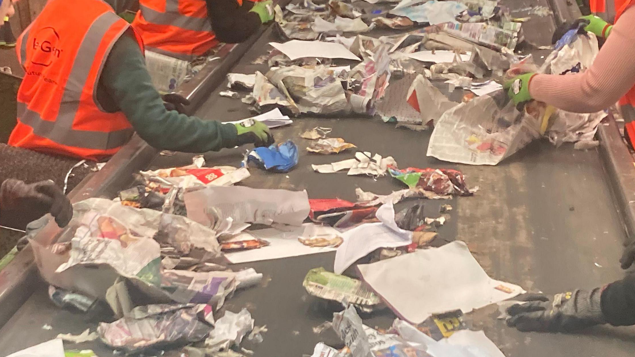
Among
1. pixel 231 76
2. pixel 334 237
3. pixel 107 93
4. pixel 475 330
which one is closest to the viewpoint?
pixel 475 330

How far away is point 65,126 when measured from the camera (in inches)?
116

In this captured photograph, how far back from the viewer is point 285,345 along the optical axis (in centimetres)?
190

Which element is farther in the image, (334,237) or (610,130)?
(610,130)

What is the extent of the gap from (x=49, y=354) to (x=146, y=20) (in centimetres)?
255

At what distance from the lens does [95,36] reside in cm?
274

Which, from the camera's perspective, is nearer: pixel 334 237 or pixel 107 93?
pixel 334 237

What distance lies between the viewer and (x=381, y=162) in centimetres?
280

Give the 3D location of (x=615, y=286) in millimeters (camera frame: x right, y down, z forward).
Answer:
(583, 212, 1861)

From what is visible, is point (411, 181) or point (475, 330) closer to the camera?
point (475, 330)

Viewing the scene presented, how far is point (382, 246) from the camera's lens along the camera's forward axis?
7.28ft

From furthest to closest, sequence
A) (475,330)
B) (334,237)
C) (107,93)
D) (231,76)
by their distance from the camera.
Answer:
1. (231,76)
2. (107,93)
3. (334,237)
4. (475,330)

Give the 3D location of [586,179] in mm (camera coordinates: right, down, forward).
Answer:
(763, 2, 2708)

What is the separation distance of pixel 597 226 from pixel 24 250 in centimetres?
136

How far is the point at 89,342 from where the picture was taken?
1.91 metres

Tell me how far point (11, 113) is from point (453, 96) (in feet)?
8.34

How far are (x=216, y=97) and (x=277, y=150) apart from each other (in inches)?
29.0

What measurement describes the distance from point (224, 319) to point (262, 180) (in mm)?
816

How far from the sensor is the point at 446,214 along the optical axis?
2.48 m

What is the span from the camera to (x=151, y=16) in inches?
161

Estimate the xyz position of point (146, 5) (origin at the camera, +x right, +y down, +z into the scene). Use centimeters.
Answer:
(-71, -72, 412)

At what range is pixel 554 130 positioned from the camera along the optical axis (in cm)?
300

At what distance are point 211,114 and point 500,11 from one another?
1802 millimetres
